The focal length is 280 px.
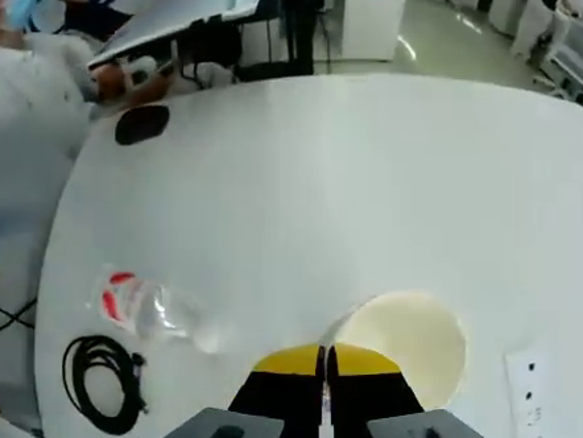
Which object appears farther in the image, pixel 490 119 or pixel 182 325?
pixel 490 119

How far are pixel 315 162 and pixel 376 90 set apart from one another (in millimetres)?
181

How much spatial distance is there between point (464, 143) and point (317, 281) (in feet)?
0.928

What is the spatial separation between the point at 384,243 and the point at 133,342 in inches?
10.88

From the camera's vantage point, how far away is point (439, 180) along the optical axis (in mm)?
297

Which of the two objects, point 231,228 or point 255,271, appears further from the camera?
point 231,228

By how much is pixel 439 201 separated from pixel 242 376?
27.4cm

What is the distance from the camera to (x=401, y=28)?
2114mm

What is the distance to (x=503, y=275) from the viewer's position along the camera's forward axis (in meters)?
0.233

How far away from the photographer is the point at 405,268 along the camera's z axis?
0.821 ft

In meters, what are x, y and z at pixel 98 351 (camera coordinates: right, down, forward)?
(-0.210, 0.138, 0.218)

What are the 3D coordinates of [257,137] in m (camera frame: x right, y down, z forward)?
(-0.044, -0.104, 0.347)

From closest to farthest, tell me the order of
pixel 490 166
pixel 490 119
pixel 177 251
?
pixel 177 251 < pixel 490 166 < pixel 490 119

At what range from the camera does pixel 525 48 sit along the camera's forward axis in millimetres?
1795

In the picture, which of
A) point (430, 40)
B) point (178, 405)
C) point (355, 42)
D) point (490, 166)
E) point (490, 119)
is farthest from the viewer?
point (430, 40)

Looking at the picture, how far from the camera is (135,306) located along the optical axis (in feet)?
0.637

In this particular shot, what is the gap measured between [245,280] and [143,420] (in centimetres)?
18.7

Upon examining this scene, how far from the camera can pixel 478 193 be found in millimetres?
285

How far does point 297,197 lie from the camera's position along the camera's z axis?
0.299 m

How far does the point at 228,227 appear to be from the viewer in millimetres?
287

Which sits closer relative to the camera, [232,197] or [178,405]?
[178,405]

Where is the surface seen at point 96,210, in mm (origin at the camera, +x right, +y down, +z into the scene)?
(-269, -11, 315)

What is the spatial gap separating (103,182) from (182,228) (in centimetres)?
17.5
